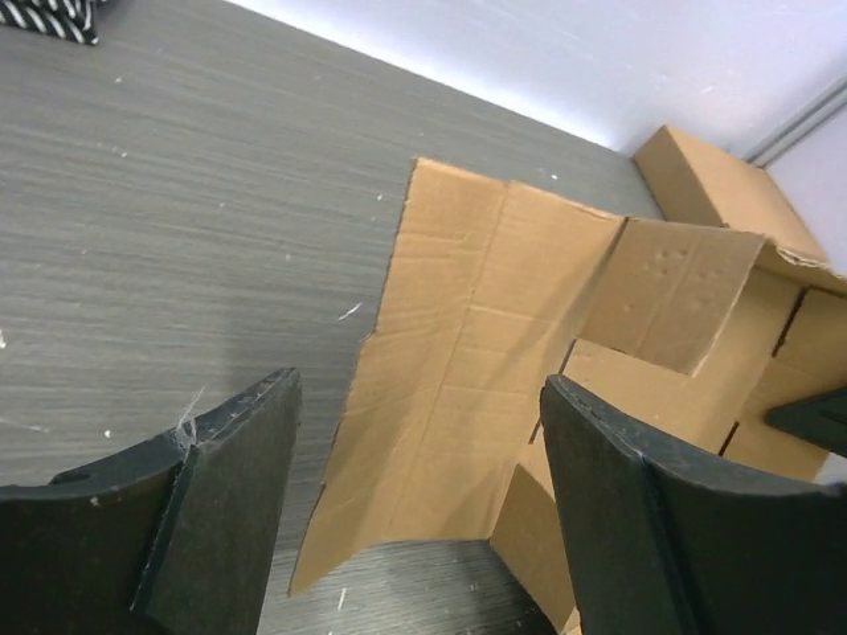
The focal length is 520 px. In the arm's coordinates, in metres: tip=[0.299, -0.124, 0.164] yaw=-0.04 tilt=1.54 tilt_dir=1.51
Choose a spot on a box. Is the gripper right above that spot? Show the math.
Box: pixel (695, 324)
Going straight down, the gripper lands at: (351, 439)
Offset right in the picture: about 0.100 m
Offset up in the picture: about 0.037 m
Picture right, in the arm's axes = (cos(yaw), sin(yaw)) = (cos(-0.04), sin(-0.04)) = (0.999, -0.040)
Picture up, in the arm's axes = (-sin(yaw), cos(yaw)) = (0.040, 0.999)
Move = offset right * picture right + offset up * picture up = 0.100 * (0.999, -0.040) + 0.037 * (0.040, 0.999) = (0.101, 0.033) m
Goal = tip + move = (0.299, -0.124) + (0.101, 0.033) = (0.400, -0.091) m
Length of the move = sqrt(0.101^2 + 0.033^2) = 0.106 m
Lined up (within 0.02 m)? 0.106 >= 0.02, so no
